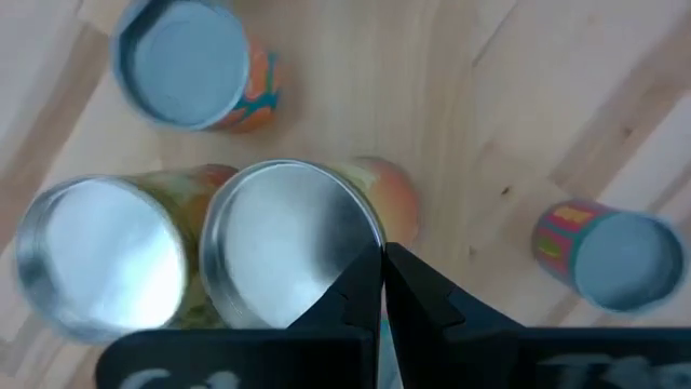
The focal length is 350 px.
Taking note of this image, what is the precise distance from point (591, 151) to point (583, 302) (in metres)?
0.114

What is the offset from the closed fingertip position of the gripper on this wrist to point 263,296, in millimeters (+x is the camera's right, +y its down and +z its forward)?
(-41, 17, 19)

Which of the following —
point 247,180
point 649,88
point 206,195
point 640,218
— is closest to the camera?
point 247,180

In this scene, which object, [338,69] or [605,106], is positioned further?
[605,106]

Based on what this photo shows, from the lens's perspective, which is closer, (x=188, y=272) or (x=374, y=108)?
(x=188, y=272)

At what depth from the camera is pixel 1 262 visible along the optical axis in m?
0.292

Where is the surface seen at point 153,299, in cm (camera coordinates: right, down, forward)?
(-7.6, 4.0, 13.5)

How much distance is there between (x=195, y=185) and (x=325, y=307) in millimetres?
114

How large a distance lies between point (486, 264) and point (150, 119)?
24.0 centimetres

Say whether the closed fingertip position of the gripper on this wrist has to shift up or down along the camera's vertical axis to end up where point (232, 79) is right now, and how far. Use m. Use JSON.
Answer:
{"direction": "up", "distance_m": 0.074}

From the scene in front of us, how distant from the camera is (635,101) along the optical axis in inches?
9.55

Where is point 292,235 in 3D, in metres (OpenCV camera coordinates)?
(-0.020, 0.013, 0.123)

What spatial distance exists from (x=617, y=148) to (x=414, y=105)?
0.159 m

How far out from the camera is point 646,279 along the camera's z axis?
0.691 ft

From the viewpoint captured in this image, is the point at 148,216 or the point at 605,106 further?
the point at 605,106

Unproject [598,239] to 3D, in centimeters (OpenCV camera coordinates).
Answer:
(14.9, 2.5, 20.7)

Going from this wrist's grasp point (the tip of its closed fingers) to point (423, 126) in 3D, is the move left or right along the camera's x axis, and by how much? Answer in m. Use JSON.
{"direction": "right", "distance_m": 0.035}

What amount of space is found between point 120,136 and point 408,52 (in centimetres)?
22.6

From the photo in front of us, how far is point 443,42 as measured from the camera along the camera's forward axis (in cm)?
20.5

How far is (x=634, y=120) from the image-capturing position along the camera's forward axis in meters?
0.245

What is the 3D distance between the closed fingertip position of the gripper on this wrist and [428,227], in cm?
11.8

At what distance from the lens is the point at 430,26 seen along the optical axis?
204 mm

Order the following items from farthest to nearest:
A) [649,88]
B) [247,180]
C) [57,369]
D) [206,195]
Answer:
[57,369] > [649,88] > [206,195] > [247,180]

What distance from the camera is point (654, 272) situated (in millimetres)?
209

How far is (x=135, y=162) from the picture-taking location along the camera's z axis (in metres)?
0.272

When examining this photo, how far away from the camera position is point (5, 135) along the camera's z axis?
10.83 inches

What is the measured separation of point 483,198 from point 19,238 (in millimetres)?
258
